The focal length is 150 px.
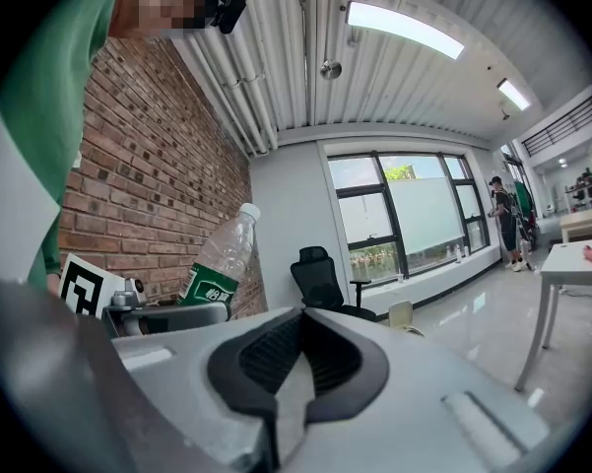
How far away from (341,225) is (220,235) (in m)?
1.784

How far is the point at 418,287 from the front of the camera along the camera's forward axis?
163.9cm

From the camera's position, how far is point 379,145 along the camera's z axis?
204.0 centimetres

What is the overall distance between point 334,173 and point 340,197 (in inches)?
16.88

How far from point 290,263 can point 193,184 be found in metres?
1.345

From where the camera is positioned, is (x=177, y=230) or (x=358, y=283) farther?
(x=358, y=283)

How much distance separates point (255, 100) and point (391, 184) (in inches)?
90.64

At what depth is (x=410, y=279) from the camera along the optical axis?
1.834 meters

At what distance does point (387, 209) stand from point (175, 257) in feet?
8.371

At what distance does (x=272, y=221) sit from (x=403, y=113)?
8.667ft

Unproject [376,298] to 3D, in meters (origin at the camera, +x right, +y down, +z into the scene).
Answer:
(1.029, 0.798, 1.690)

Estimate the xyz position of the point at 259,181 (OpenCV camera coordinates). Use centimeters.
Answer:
(-51.3, -76.1, 199.4)

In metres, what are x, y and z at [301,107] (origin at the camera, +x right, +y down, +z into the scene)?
(0.058, -1.687, 1.595)

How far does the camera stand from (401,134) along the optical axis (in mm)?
1860

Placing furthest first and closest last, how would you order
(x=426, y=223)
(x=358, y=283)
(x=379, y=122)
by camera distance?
(x=426, y=223)
(x=379, y=122)
(x=358, y=283)

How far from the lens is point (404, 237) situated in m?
2.041

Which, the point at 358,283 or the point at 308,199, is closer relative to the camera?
the point at 358,283

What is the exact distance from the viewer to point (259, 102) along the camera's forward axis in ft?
3.571

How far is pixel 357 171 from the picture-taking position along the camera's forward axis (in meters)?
2.228

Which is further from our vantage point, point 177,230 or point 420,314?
point 420,314

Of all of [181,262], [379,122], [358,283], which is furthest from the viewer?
[379,122]

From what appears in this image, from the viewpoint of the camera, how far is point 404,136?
1907mm

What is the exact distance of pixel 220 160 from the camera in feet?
3.928
